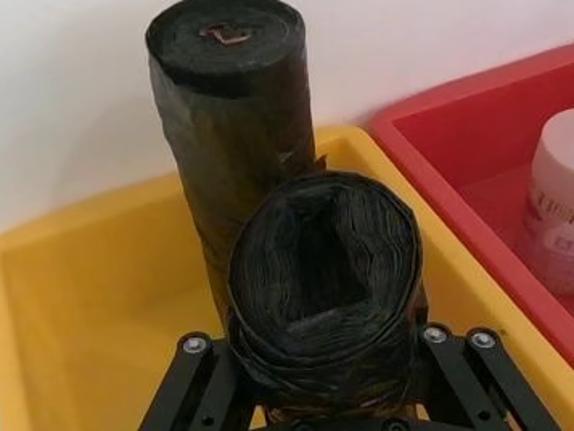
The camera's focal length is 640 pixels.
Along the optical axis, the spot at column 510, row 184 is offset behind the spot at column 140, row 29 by 5.3 inches.
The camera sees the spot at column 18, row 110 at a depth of 9.2 inches.
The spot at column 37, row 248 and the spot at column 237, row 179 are 4.6 inches apart.
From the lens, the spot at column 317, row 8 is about 10.3 inches away.
